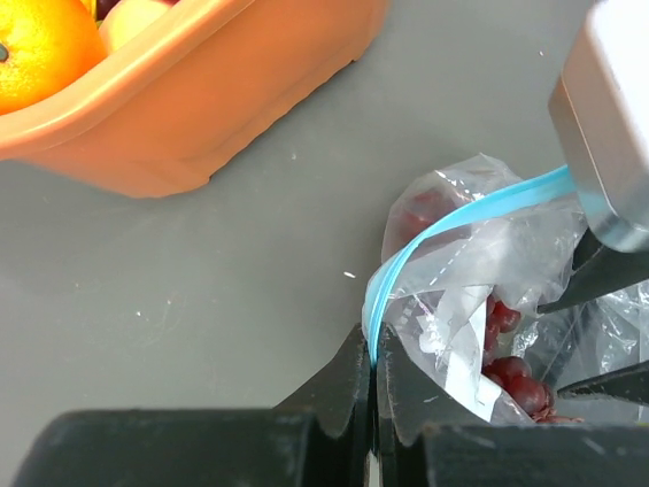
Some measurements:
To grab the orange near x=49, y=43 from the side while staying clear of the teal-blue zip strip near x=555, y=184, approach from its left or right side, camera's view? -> left
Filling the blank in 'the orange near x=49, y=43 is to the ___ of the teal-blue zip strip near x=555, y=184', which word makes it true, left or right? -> left
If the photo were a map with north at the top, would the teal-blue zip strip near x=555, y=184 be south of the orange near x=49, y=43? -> yes
